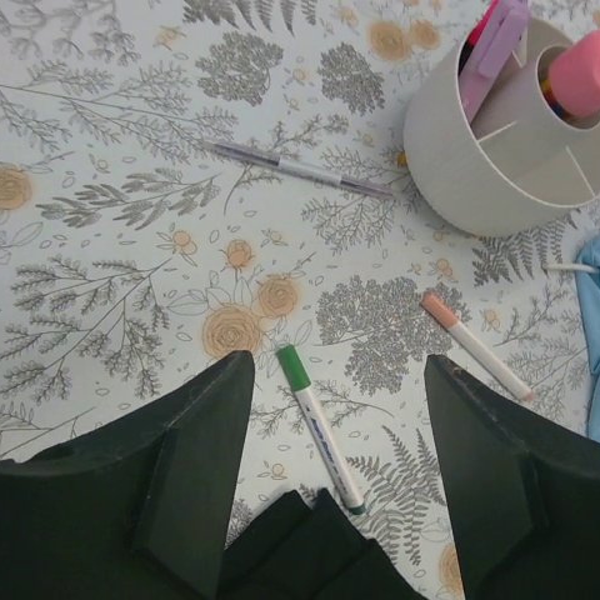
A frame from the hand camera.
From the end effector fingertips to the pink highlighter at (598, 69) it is 9.9 in.
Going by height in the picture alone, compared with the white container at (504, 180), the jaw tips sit lower.
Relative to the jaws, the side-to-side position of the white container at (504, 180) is 4.1 in right.
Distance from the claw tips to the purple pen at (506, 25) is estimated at 10.4 in.
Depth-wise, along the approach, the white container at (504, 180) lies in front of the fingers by 7.1 in.
